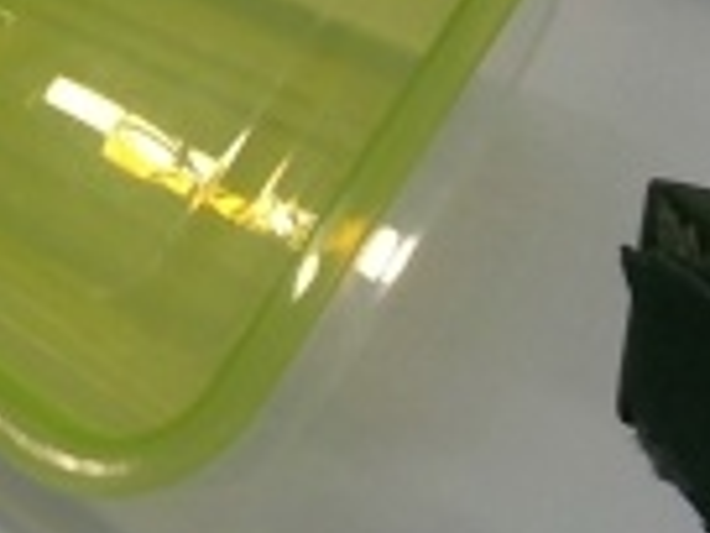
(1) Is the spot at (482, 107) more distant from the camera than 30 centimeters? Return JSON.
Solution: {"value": false}
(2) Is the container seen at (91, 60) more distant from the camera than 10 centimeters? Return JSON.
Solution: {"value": true}
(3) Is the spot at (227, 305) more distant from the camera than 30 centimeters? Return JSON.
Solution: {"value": false}
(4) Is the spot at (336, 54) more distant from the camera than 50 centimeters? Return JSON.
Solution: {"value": false}
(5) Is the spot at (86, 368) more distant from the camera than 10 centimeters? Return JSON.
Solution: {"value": true}
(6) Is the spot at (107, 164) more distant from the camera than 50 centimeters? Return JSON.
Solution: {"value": false}
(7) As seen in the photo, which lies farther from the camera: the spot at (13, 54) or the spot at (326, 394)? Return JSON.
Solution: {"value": "spot at (13, 54)"}
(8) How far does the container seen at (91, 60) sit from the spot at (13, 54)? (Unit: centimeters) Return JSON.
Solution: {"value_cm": 1.8}
